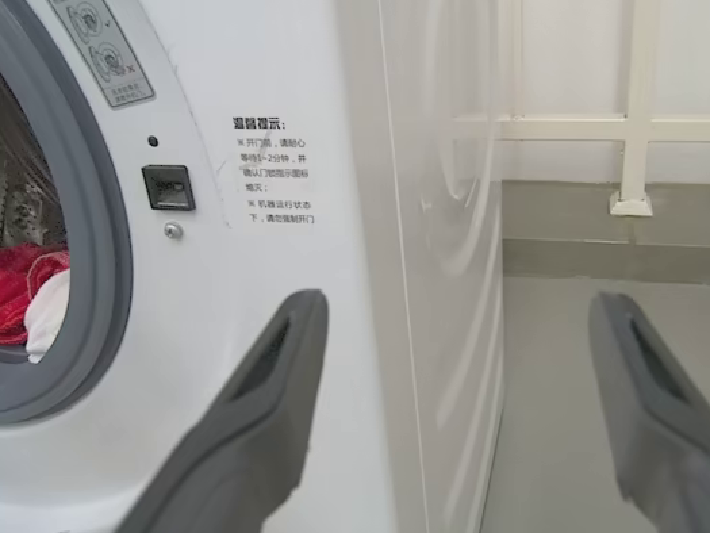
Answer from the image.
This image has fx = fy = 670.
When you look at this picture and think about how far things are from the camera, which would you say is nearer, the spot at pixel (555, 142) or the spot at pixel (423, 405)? That's the spot at pixel (423, 405).
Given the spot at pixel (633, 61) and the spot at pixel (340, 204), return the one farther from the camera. That would be the spot at pixel (633, 61).
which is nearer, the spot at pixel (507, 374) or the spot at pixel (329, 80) The nearer one is the spot at pixel (329, 80).
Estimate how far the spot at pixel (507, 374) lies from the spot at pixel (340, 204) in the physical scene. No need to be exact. approx 0.62 m
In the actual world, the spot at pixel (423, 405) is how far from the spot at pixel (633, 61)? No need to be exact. Approximately 0.74 m.
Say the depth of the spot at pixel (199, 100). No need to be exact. Its depth is about 0.26 m.
